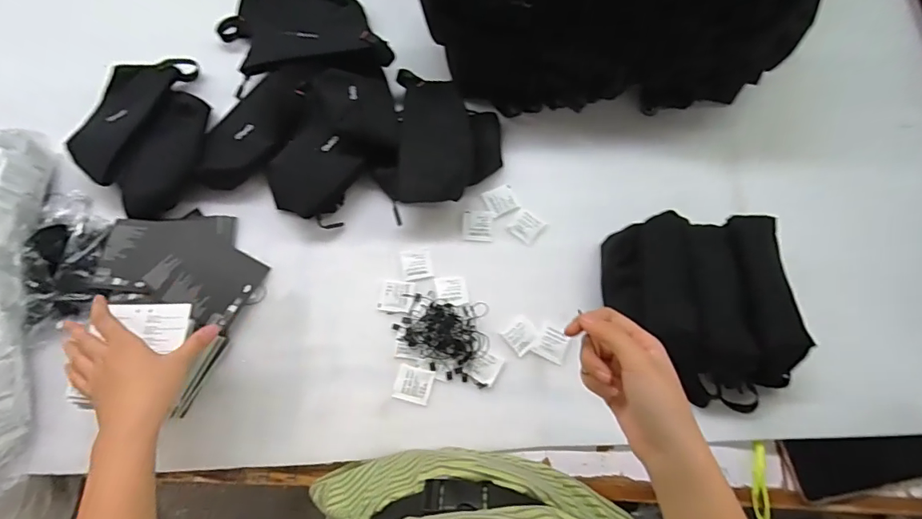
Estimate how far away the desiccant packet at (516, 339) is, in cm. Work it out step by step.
Endpoints: (509, 347), (533, 323)
Real size ≈ 4.1 cm
Size in the image = √((533 - 509)² + (347 - 323)²) = 34 px
Focal length ≈ 460 px
Depth = focal length · real size / size in the image = 460 · 4.1 / 34 = 55.5 cm
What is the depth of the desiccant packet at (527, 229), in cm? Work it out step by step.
Endpoints: (514, 214), (541, 233)
Real size ≈ 4.3 cm
Size in the image = √((541 - 514)² + (233 - 214)²) = 33 px
Depth = focal length · real size / size in the image = 460 · 4.3 / 33 = 59.9 cm
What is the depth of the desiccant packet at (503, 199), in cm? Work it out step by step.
Endpoints: (486, 208), (515, 194)
Real size ≈ 4.2 cm
Size in the image = √((515 - 486)² + (208 - 194)²) = 32 px
Depth = focal length · real size / size in the image = 460 · 4.2 / 32 = 60.4 cm
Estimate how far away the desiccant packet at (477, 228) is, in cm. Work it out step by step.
Endpoints: (462, 220), (493, 220)
Real size ≈ 4.1 cm
Size in the image = 493 - 462 = 31 px
Depth = focal length · real size / size in the image = 460 · 4.1 / 31 = 60.8 cm
